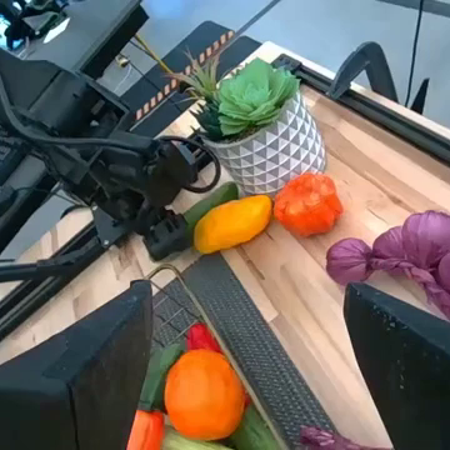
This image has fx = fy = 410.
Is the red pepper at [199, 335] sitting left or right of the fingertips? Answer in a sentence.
The lateral correction needed for the red pepper at [199, 335] is to the left.
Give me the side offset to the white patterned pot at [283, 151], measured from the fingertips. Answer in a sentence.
Taken left-right from the claw, the white patterned pot is located 6.9 cm to the right.
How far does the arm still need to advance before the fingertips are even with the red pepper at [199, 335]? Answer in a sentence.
The along-axis distance from the fingertips to the red pepper at [199, 335] works out to 29.0 cm.
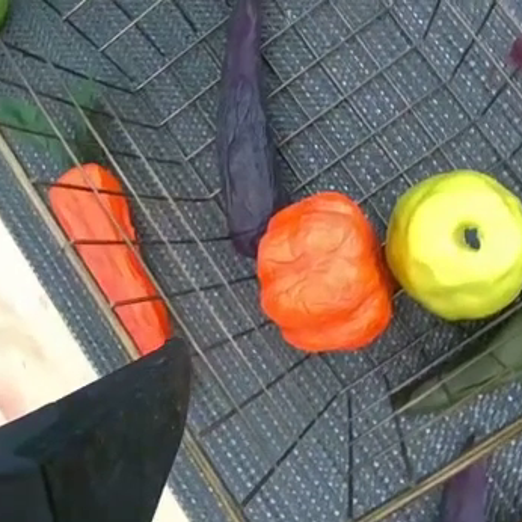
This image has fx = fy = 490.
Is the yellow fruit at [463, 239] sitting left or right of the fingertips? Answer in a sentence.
The lateral correction needed for the yellow fruit at [463, 239] is to the right.
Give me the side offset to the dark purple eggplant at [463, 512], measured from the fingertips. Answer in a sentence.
Taken left-right from the claw, the dark purple eggplant at [463, 512] is located 6.5 cm to the right.
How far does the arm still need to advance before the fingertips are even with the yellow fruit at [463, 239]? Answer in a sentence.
The along-axis distance from the fingertips to the yellow fruit at [463, 239] works out to 11.3 cm.
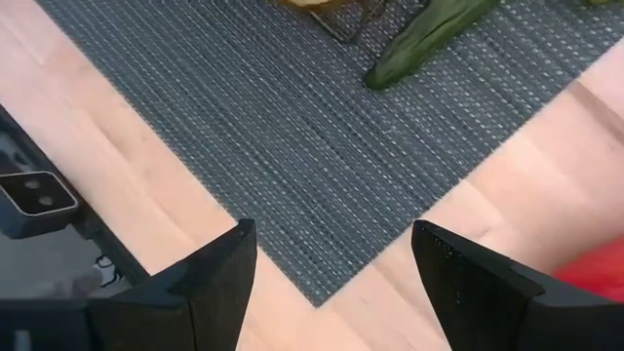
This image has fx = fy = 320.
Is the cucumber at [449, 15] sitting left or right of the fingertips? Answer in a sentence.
The lateral correction needed for the cucumber at [449, 15] is to the right.
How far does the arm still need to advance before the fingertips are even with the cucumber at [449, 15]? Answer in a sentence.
The along-axis distance from the fingertips to the cucumber at [449, 15] works out to 11.9 cm.
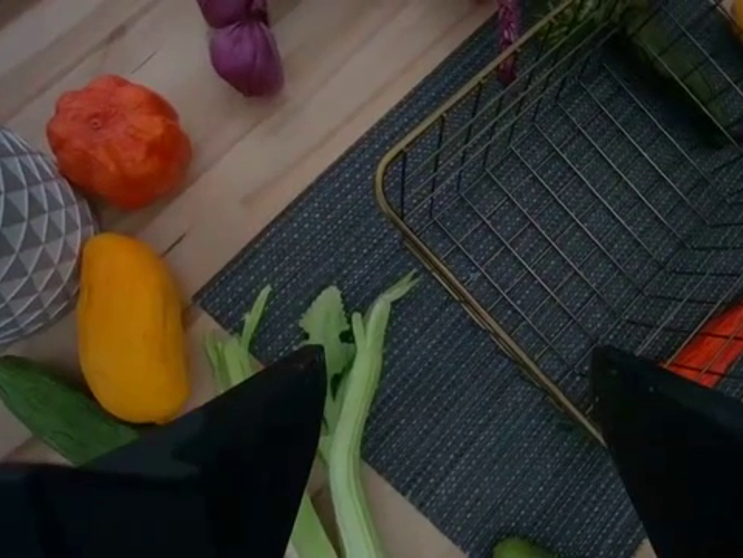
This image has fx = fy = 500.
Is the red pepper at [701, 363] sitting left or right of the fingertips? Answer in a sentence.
The lateral correction needed for the red pepper at [701, 363] is to the right.
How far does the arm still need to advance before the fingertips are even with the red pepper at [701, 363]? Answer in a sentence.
The along-axis distance from the fingertips to the red pepper at [701, 363] works out to 22.6 cm.
